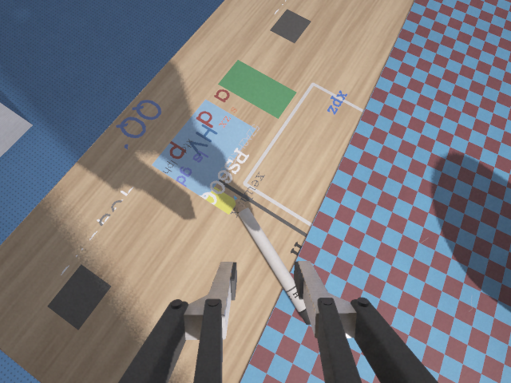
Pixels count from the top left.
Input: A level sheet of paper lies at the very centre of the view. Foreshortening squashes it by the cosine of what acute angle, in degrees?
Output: 17
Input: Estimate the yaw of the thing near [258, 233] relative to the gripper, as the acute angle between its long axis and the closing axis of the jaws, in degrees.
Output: 59
